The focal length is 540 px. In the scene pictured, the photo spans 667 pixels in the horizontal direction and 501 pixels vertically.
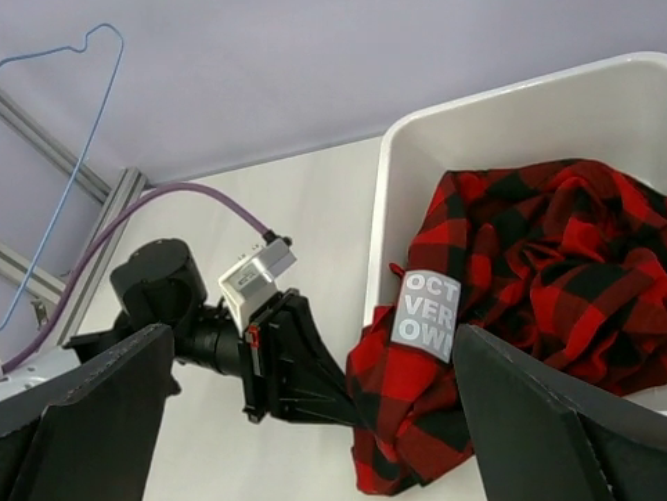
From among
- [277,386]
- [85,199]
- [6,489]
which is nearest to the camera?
[6,489]

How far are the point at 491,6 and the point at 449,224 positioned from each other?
0.354m

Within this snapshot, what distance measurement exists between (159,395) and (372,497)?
1.524 feet

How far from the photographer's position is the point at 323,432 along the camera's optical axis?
1.981 feet

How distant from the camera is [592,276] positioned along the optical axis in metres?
0.411

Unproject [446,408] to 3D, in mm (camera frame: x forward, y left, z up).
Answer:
(396, -82, -116)

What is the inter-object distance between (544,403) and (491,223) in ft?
1.491

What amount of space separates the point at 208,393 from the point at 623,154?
1.863 ft

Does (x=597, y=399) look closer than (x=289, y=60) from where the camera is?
Yes

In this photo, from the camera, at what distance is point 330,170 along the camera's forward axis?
861 millimetres

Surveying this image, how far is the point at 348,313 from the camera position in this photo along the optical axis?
2.247 feet

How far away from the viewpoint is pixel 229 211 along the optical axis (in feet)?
3.002

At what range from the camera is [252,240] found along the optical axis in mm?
845

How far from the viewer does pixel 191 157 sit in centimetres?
101.7

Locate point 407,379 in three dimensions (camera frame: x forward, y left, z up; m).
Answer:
(0.399, -0.054, -0.095)

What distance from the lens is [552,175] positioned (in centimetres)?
50.7

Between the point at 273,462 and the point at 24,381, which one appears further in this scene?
the point at 273,462

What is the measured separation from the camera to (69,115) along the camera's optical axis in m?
0.968

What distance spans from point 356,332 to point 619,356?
31.1 centimetres

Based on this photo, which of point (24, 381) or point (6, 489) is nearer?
point (6, 489)

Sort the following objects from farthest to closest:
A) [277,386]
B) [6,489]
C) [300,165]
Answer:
1. [300,165]
2. [277,386]
3. [6,489]

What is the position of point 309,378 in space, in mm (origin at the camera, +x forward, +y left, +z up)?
(445, 20, -106)

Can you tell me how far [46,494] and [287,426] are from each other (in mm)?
574
